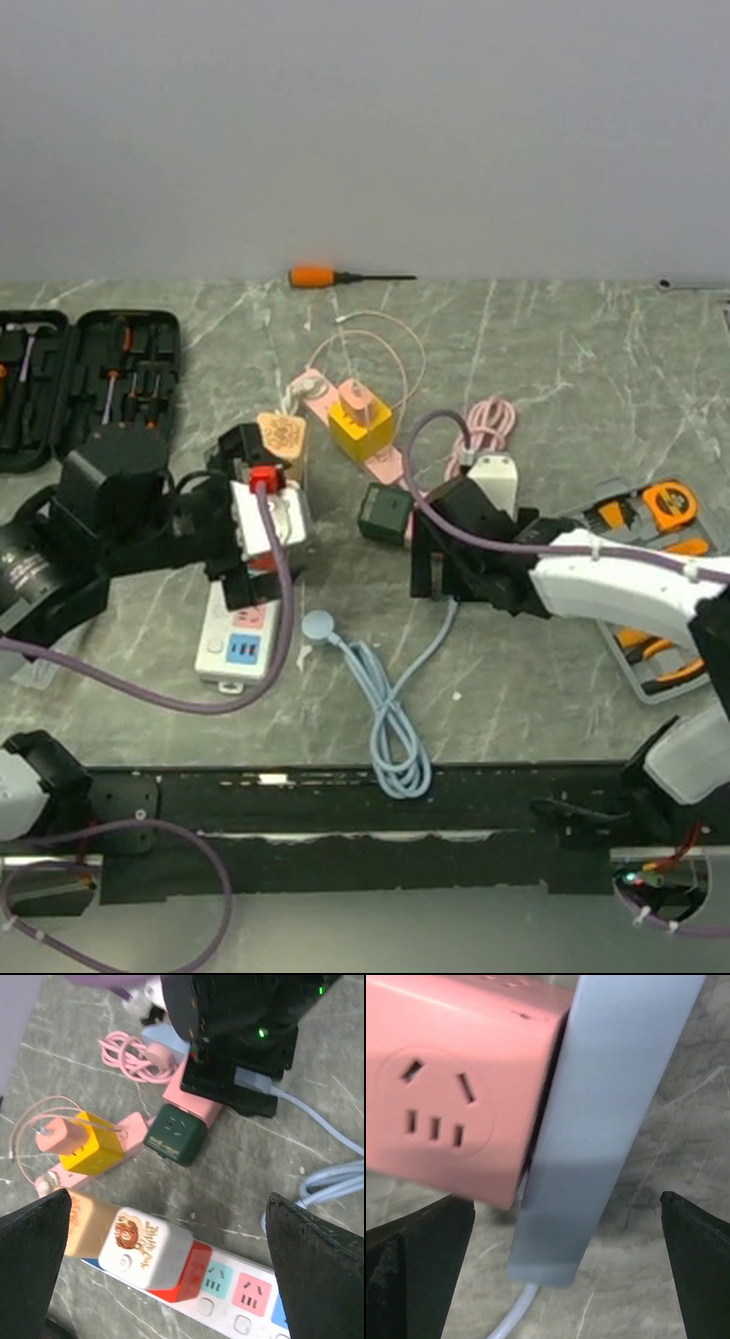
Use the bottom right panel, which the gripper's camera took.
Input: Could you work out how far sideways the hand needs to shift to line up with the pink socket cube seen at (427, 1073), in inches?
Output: 1.2 in left.
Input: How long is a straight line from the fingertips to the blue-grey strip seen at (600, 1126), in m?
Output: Around 0.063 m to the blue-grey strip seen at (600, 1126).
